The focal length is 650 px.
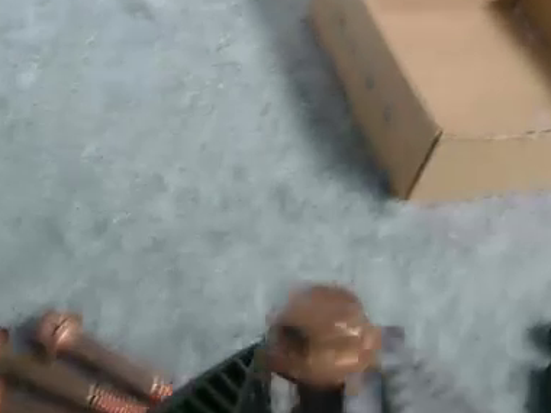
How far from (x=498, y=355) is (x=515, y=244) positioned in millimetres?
67

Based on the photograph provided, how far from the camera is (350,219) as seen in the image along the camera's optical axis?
0.309 m

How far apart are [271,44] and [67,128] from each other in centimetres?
13.0

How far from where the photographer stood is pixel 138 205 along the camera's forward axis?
0.972 feet

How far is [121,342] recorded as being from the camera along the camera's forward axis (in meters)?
0.251

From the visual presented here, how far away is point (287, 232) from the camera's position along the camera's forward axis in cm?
29.8

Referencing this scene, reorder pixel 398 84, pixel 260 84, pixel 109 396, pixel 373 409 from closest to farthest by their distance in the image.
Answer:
pixel 373 409 → pixel 109 396 → pixel 398 84 → pixel 260 84

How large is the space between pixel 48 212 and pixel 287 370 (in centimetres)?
19.7

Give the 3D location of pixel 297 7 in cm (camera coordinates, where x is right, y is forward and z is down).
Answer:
(1.4, 41.5, -12.2)

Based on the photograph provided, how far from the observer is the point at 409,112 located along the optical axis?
0.299 m

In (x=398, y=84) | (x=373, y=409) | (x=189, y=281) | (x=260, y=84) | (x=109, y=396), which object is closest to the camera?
(x=373, y=409)

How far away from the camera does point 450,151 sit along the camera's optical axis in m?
0.289

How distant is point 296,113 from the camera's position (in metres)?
0.353

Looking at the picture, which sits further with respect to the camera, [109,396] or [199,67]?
[199,67]

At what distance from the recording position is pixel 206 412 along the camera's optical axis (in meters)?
0.111

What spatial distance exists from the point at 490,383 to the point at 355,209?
10.2 cm

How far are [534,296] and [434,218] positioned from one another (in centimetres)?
5.9

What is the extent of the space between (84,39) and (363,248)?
191 mm

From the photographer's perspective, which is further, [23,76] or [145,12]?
[145,12]

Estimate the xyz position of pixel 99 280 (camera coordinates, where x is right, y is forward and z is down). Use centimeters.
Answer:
(-7.1, 26.8, 3.0)

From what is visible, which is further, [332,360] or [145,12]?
[145,12]

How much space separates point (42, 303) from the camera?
0.842ft

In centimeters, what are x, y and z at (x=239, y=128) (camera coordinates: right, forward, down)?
(-1.8, 33.9, -4.0)
